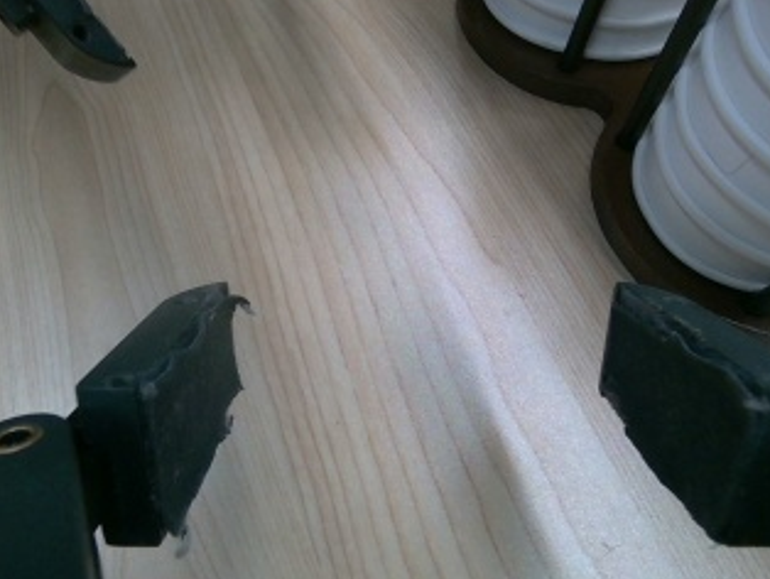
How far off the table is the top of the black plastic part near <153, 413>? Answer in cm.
8
